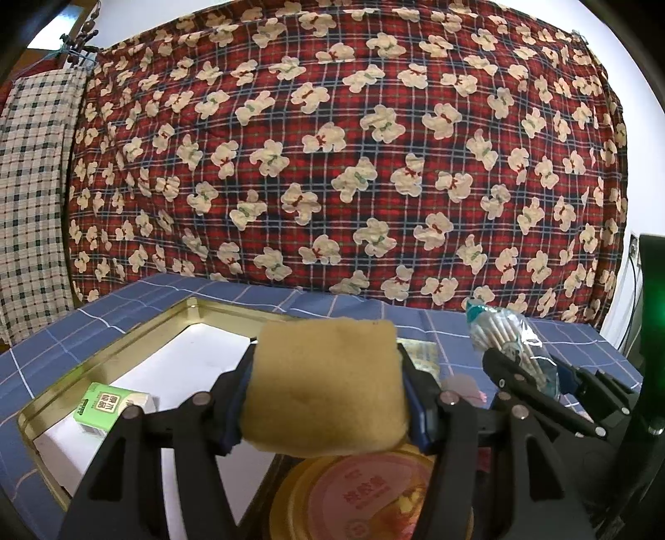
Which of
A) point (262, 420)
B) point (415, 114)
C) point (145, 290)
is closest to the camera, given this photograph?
point (262, 420)

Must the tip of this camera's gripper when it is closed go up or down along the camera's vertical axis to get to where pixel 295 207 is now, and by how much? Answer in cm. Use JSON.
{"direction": "up", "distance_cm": 17.2}

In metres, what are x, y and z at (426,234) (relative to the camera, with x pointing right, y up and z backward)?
(0.183, 0.089, -0.426)

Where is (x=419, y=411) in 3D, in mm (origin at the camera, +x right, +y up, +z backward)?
(30, -41, -71)

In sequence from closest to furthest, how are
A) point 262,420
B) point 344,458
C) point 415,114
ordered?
point 262,420
point 344,458
point 415,114

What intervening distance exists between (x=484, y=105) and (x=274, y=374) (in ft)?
1.743

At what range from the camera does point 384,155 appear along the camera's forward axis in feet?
1.252

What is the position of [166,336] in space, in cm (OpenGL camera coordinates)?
(-19.6, -6.5, -26.5)

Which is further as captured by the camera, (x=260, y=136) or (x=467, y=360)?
(x=260, y=136)

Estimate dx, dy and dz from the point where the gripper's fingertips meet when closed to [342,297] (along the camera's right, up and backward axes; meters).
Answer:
(0.033, 0.010, -0.347)

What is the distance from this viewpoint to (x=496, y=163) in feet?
1.175

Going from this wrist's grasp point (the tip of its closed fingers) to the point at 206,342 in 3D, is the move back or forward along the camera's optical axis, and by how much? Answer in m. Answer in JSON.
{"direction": "forward", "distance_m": 0.153}

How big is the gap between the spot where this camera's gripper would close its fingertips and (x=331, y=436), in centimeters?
5.9

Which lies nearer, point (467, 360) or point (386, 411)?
point (386, 411)

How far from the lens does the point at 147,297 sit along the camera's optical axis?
0.402 m

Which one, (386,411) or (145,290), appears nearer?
(386,411)

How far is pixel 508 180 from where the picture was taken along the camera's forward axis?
0.365m

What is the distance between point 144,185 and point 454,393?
66.4 cm

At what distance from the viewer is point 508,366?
0.118 meters

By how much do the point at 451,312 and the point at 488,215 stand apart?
0.206m

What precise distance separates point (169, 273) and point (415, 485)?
2.163ft

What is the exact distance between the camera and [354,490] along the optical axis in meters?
0.098

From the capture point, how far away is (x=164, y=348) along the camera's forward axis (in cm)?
25.7

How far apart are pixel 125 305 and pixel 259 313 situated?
0.292 m

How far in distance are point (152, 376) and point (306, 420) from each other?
0.732 feet

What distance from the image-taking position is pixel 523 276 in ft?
1.392

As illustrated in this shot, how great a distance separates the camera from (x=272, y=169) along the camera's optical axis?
40.9 centimetres
